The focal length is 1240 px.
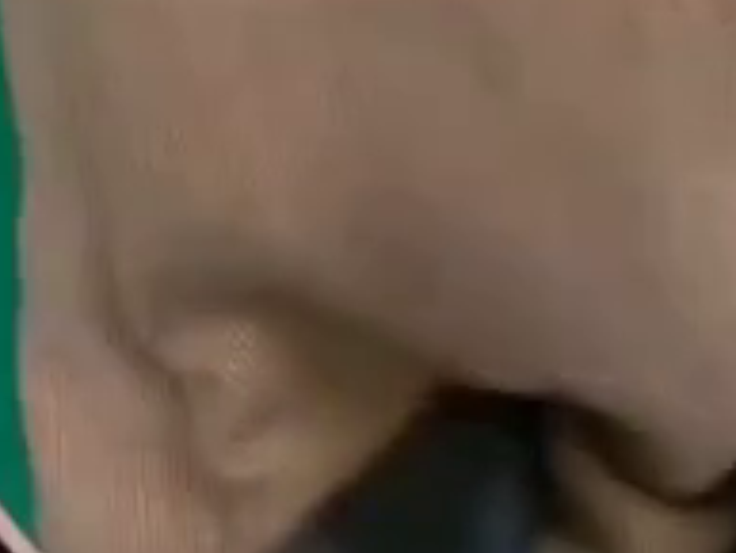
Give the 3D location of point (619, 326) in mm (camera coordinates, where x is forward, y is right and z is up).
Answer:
(87, 18, -4)

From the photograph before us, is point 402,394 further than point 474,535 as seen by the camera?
Yes

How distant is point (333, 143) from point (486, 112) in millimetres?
12

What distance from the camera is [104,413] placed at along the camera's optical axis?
0.104m

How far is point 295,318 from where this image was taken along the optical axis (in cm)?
9.7

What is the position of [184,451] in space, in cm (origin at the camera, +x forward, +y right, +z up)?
(10.4, -1.5, -1.4)

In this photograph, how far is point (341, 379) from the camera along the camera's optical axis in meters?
0.099

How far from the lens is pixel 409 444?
3.45 inches

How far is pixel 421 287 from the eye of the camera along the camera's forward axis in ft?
0.303

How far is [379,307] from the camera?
0.309 ft

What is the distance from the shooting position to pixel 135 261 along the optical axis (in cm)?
9.7

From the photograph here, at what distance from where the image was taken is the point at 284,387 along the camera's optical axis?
3.92 inches

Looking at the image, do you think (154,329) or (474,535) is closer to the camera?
(474,535)

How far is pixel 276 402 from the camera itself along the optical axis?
100mm

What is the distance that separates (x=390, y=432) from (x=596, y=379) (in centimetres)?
1.9

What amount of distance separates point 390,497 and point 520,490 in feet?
0.055

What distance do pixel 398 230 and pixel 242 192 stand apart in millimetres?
12

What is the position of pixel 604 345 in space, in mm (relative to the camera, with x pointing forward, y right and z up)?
(88, 17, -5)
